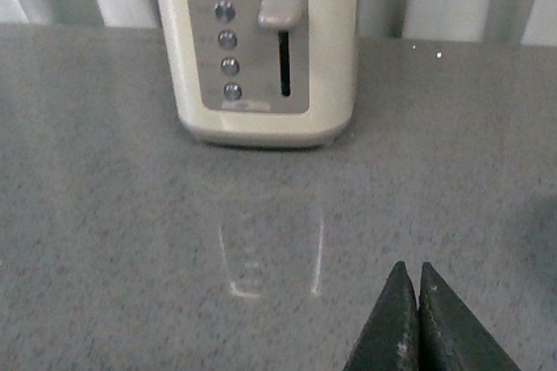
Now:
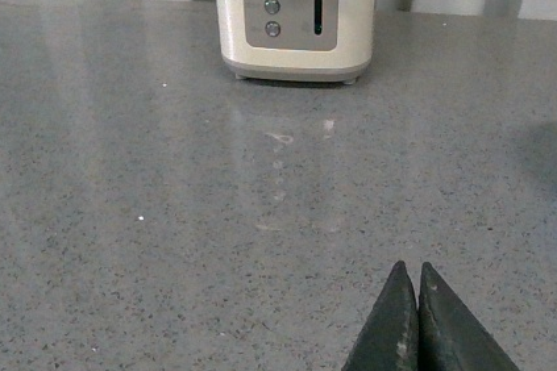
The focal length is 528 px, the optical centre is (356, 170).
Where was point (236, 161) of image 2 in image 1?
[184, 265]
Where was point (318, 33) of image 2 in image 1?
[286, 95]
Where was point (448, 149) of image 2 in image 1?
[439, 241]
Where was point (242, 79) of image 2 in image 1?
[203, 142]
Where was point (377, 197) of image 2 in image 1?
[350, 322]
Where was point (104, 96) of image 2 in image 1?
[41, 167]
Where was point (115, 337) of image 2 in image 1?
out of view
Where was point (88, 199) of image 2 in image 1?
out of view
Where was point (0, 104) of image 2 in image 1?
out of view
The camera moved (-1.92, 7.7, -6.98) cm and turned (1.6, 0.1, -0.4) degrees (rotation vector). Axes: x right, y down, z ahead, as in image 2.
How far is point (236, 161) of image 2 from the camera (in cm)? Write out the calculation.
In image 1: (184, 265)
Lens distortion: small
Corrected for the turn = (184, 265) rotated by (-1.6, -0.1, 0.4) degrees = (181, 279)
Shift in y = 279 − 161 = 118 px
Pixels from centre = 279 − 170 = 109 px
Depth = (focal length × move down − pixels from centre × move ahead) / shift = (528 × 7.7 − 109 × (-6.98)) / 118 = (4065.6 − (-760.82)) / 118 = 4826.42 / 118 = 40.9 cm
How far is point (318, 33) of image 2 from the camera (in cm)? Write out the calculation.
In image 1: (286, 95)
Lens distortion: small
Corrected for the turn = (286, 95) rotated by (-1.6, -0.1, 0.4) degrees = (286, 109)
Shift in y = 109 − 33 = 76 px
Pixels from centre = 109 − 170 = -61 px
Depth = (focal length × move down − pixels from centre × move ahead) / shift = (528 × 7.7 − (-61) × (-6.98)) / 76 = (4065.6 − 425.78) / 76 = 3639.82 / 76 = 47.9 cm
